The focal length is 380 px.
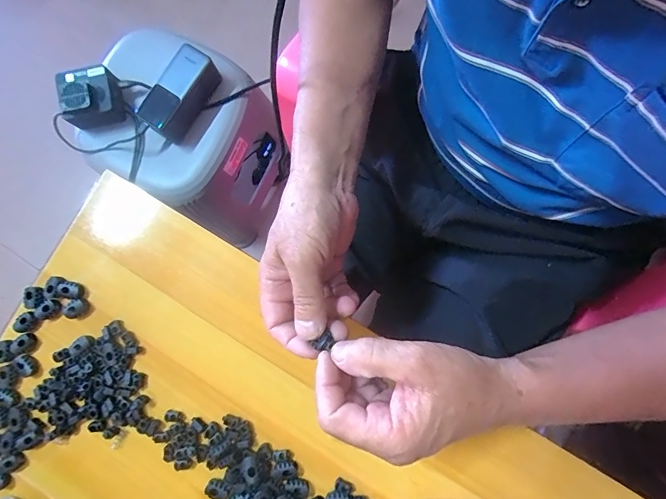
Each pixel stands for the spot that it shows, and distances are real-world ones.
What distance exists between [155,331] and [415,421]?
261mm

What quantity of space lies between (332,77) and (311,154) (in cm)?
7.1

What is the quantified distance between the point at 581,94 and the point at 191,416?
0.401 m

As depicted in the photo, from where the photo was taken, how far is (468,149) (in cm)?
35.4

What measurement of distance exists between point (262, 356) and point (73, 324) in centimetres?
18.7

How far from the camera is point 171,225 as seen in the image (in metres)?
0.366

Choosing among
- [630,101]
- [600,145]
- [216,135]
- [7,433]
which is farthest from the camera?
[216,135]

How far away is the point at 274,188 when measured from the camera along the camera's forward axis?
0.848 m

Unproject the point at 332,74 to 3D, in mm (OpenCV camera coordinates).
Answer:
(-2, -140, 303)

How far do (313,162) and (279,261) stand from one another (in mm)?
77

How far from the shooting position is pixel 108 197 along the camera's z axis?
364 mm

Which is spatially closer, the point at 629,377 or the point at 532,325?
the point at 629,377

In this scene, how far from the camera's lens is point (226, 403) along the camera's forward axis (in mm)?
356

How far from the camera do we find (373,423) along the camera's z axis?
235 millimetres

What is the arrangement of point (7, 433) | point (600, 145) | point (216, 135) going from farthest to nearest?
point (216, 135) → point (7, 433) → point (600, 145)

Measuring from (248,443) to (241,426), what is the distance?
1.5 cm

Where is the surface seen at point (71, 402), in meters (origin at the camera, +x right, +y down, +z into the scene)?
(-0.249, 0.146, 0.348)

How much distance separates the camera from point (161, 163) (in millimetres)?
583

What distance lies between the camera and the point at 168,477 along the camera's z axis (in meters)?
0.349

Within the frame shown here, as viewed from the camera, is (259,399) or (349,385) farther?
(259,399)

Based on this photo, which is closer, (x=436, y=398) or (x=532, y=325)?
(x=436, y=398)

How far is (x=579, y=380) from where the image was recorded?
0.248 metres

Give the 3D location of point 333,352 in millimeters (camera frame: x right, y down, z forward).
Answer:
(0, 71, 262)
